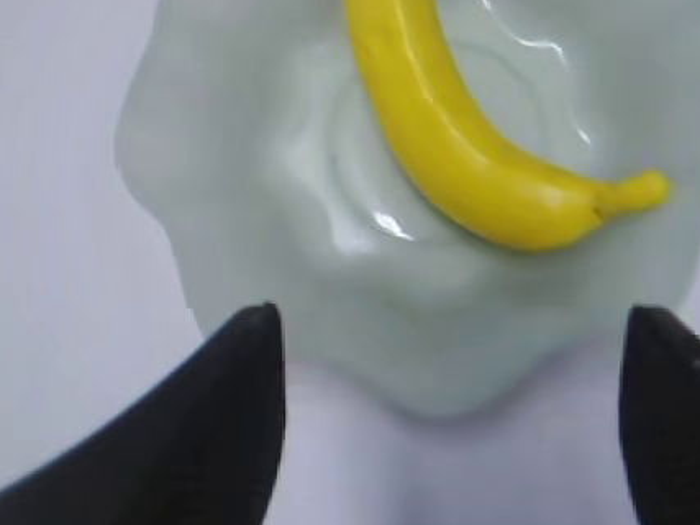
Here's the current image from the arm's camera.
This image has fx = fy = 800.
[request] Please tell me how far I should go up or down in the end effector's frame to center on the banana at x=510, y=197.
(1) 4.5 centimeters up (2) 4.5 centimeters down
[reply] 2
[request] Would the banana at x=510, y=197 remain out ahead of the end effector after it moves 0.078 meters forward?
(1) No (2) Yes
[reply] 2
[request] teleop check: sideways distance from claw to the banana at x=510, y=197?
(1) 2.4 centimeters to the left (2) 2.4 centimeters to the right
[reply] 2
